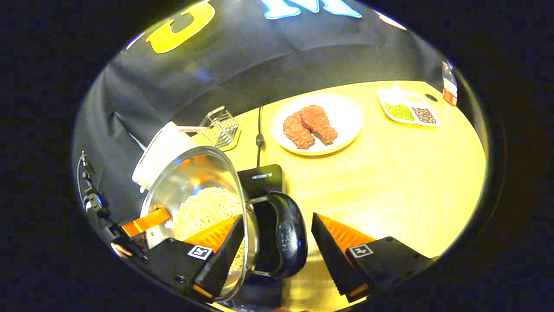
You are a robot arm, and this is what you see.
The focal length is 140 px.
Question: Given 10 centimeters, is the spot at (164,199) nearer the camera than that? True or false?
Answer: false

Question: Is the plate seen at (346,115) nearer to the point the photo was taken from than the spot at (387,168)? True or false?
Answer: false

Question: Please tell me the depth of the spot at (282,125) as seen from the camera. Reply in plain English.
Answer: About 31.7 centimeters.

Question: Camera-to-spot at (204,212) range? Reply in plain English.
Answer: Maybe 19.2 centimeters.

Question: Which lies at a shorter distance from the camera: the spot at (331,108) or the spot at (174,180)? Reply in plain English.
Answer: The spot at (174,180).

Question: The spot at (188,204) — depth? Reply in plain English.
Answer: It's roughly 21.6 centimeters from the lens.

